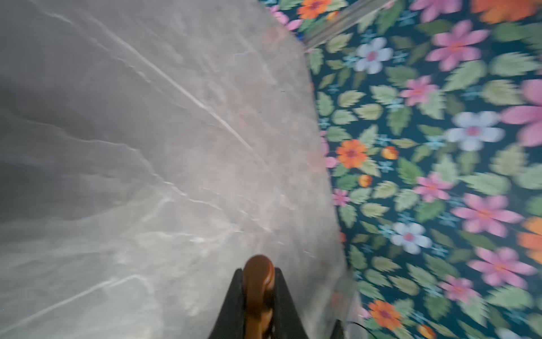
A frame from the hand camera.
How far is the brown pen cap seen at (258, 274) from me, looking through this camera, in inches? Number only.
3.1
How far does point (194, 296) sit from the brown pen cap seen at (258, 274), in inches? Number only.
6.3
I want to know how far point (255, 93) is from point (277, 319). [inches] Number only.
13.1
Point (457, 304) vs point (277, 319): is the first one nearer the camera?
No
Say the depth of point (411, 55). [inches] Number only.
19.6
please estimate depth for point (255, 93)
[inches] Number only.
13.5
